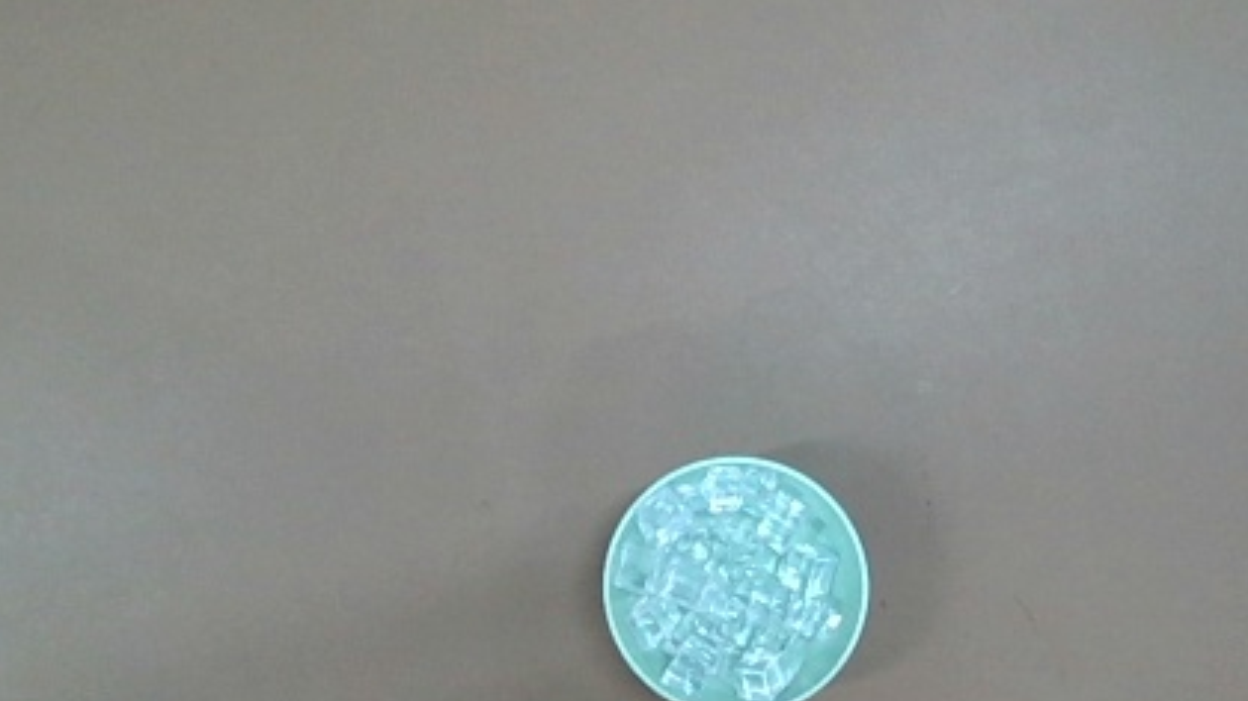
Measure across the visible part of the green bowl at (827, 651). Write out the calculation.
Actual size ≈ 13.5 cm
Edge pixels: (604, 586), (869, 586)
Size in pixels = 869 - 604 = 265 px
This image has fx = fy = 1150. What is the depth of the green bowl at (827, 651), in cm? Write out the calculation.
Depth = focal length · actual size / size in pixels = 1150 · 13.5 / 265 = 58.6 cm
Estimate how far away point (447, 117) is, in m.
0.616
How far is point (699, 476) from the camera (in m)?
0.586
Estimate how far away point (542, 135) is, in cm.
61.6
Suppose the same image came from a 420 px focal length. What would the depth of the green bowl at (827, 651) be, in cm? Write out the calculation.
Depth = focal length · actual size / size in pixels = 420 · 13.5 / 265 = 21.4 cm
